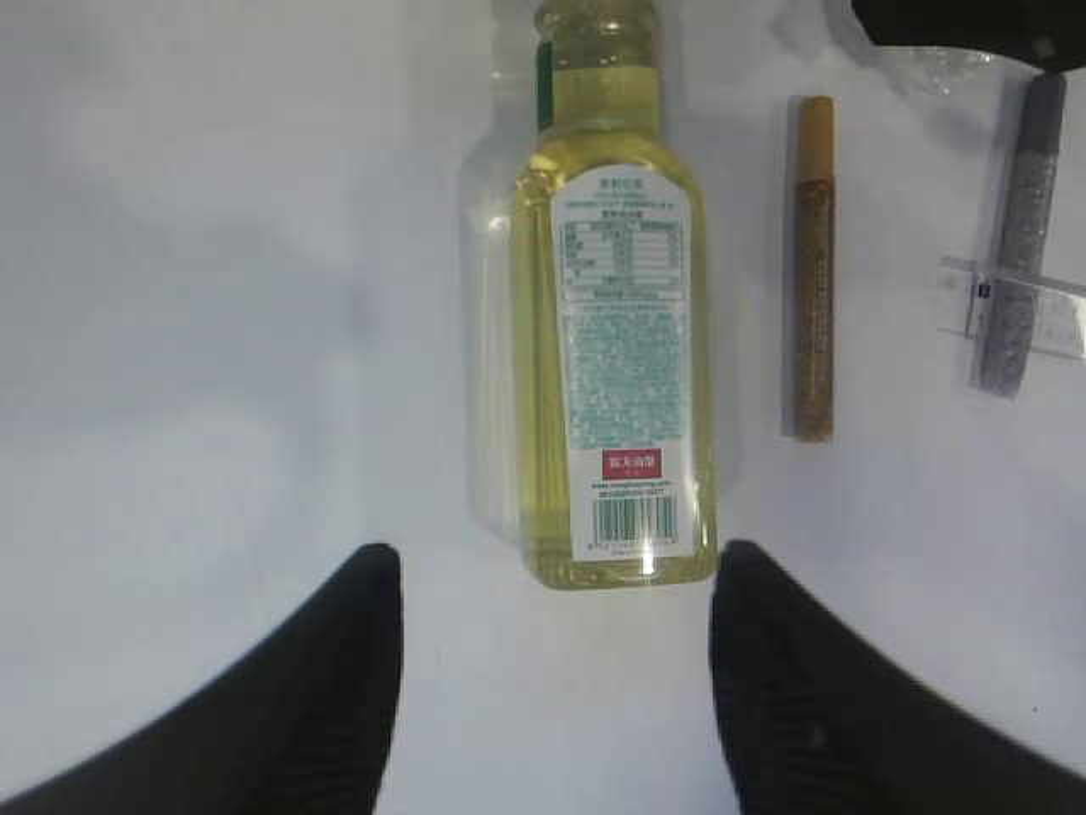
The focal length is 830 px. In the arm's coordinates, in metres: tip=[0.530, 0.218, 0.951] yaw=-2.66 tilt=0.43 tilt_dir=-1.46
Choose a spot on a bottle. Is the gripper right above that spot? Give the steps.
Bottle: at (615, 323)
Where the gripper would land: (470, 483)
Gap right in the image ≈ 0.037 m
Gap up in the image ≈ 0.052 m
Image right, in the arm's axes = (cos(yaw), sin(yaw)) = (cos(-2.66), sin(-2.66)) = (-0.886, -0.463)
Image up, in the arm's axes = (-sin(yaw), cos(yaw)) = (0.463, -0.886)
Move = gap right × image right + gap up × image up = 0.037 × (-0.886, -0.463) + 0.052 × (0.463, -0.886) = (-0.009, -0.063) m
Goal = tip + move = (0.530, 0.218) + (-0.009, -0.063) = (0.521, 0.155) m
Distance to move = √((-0.009)² + (-0.063)²) = 0.064 m
Lined up (within 0.02 m)? 0.064 ≥ 0.02, so no
